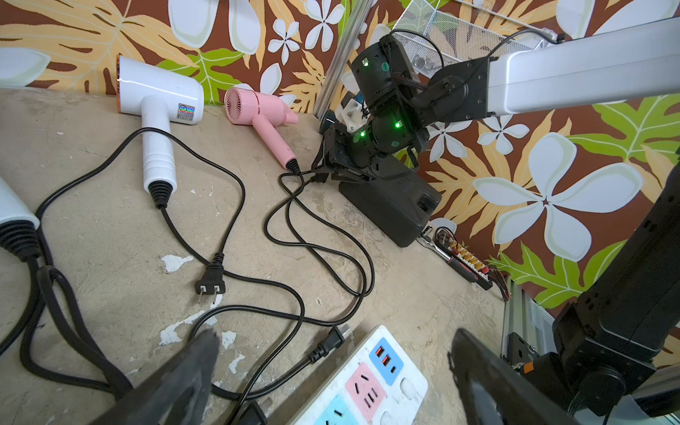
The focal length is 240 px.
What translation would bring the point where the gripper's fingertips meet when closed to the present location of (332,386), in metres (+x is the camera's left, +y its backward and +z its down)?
(0.005, -0.120, 0.100)

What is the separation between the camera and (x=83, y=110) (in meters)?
0.343

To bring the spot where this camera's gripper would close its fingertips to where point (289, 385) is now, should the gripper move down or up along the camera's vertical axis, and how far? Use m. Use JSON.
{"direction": "down", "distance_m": 0.108}

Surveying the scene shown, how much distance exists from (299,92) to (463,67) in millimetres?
581

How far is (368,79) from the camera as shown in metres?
0.307

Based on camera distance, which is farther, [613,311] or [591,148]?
[591,148]

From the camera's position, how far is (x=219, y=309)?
0.240m

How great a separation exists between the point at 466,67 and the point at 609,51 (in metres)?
0.111

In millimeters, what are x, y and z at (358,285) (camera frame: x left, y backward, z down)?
(-31, -355, 107)

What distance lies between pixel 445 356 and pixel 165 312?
0.354 metres

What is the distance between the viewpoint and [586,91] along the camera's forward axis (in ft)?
0.725

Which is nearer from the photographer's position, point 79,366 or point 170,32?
point 79,366

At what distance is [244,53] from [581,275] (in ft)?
2.926

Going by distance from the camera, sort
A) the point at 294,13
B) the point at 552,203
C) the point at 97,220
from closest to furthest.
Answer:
the point at 97,220
the point at 552,203
the point at 294,13

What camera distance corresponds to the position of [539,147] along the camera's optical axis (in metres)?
0.517

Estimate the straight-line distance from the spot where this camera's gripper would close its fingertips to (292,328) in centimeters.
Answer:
19.4

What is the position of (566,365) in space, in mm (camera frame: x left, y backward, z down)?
(-279, -289, 178)

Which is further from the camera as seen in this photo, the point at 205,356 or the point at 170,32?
the point at 170,32

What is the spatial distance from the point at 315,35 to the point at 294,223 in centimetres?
53.3

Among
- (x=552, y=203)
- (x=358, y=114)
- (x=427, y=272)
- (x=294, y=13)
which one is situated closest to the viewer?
(x=358, y=114)

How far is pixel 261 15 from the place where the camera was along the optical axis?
518 mm

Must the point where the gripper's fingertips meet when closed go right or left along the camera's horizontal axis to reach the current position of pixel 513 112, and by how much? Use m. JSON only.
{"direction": "right", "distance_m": 0.187}

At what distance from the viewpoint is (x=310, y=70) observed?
0.714 meters

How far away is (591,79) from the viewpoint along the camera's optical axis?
8.55 inches

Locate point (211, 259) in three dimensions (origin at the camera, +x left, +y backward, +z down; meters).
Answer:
(0.147, -0.278, 0.055)

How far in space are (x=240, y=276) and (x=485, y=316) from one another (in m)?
0.448

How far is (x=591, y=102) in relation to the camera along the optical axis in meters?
0.223
